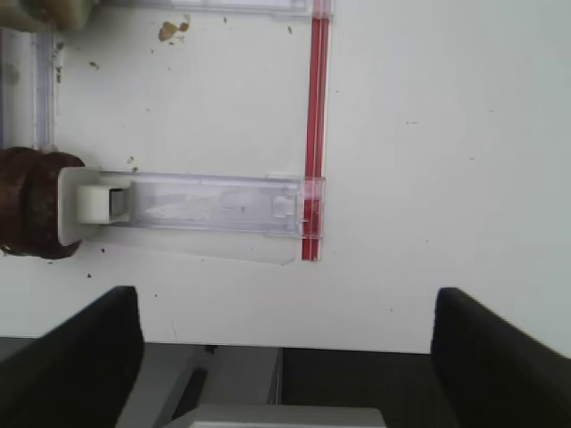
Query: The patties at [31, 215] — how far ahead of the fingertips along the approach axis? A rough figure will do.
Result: Close to 9 cm.
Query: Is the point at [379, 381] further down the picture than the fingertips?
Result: Yep.
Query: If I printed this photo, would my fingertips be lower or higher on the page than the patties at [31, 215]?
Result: In the photo, the fingertips appear lower than the patties at [31, 215].
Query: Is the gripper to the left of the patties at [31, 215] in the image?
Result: nope
